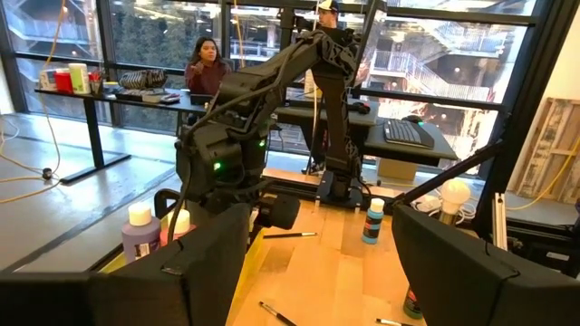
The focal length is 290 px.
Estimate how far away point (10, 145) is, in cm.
308.8
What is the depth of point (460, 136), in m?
3.357
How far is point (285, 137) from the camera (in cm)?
343.0
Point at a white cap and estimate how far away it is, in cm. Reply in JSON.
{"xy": [140, 209], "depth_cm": 38.8}
